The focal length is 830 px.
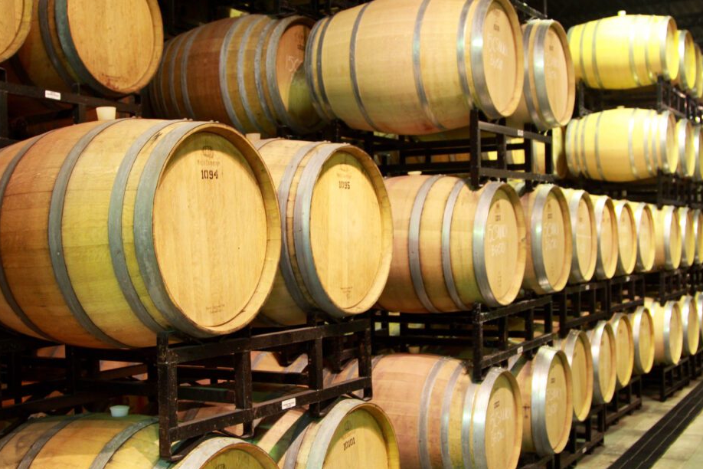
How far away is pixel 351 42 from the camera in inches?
201

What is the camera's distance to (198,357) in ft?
9.95

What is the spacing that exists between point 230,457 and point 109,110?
1.44 meters

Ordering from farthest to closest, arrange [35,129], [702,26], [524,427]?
1. [702,26]
2. [524,427]
3. [35,129]

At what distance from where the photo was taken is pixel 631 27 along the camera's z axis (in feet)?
31.6

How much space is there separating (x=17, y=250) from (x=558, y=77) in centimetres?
467

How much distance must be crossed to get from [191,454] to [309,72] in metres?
3.05

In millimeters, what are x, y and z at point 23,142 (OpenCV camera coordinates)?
(-1305, -364, 3263)

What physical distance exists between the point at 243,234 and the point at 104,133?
0.63 meters

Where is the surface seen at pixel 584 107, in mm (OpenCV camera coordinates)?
(2778, -1511, 9867)

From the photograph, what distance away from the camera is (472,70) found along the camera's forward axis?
489 cm

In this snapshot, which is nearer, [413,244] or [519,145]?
[413,244]

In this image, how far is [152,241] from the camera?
2683 mm

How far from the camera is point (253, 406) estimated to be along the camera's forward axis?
3.32 meters

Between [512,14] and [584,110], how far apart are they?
13.9 feet

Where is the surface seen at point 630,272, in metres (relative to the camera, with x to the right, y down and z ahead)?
(2.95, 0.40, 8.79)

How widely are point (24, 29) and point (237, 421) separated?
6.98 feet

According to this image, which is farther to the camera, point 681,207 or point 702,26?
point 702,26

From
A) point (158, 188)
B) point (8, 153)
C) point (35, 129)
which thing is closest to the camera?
point (158, 188)

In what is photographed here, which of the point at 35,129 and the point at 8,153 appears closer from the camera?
the point at 8,153

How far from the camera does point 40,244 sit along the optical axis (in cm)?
284

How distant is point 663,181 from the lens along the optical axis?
1029 centimetres

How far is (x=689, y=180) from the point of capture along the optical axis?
11.4 m
